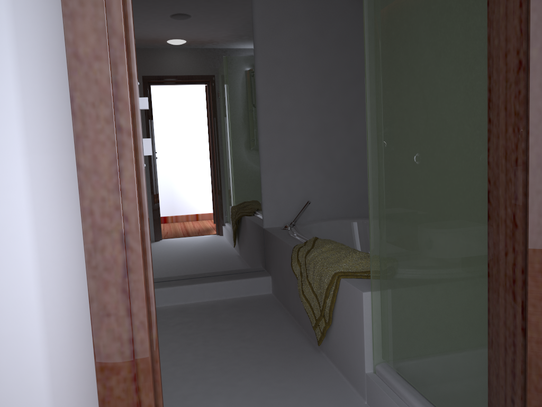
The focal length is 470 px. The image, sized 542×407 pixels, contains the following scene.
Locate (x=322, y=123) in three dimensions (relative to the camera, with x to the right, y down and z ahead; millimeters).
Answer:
(392, -609, 3564)

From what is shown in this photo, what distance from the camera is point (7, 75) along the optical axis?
683 mm

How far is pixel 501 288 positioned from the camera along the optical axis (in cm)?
96

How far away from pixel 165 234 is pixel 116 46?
276 cm

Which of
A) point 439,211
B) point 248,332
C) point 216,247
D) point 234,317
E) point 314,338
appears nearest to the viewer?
point 439,211

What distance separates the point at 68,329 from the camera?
734mm

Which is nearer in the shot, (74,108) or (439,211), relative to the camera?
(74,108)

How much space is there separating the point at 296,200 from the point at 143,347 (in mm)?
2890

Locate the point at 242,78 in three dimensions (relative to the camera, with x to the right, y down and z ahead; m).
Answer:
(-0.21, -0.90, 3.37)

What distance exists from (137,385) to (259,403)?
1.31 m

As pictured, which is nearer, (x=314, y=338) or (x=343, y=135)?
(x=314, y=338)

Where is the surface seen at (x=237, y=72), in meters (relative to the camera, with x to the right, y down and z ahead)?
(-0.24, -0.93, 3.36)

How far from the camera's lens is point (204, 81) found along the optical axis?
3310 mm

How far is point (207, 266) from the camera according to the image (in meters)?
3.44

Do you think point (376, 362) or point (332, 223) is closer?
point (376, 362)

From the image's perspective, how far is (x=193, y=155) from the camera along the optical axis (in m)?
3.34

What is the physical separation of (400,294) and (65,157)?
127 cm

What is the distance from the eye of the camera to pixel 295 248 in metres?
2.67

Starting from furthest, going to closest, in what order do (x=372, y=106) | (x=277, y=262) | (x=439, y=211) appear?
(x=277, y=262)
(x=372, y=106)
(x=439, y=211)

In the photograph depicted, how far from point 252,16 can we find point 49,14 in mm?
2867

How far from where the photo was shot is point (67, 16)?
0.65 meters

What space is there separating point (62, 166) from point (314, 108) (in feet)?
9.75

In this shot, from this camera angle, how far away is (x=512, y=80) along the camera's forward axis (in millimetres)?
891
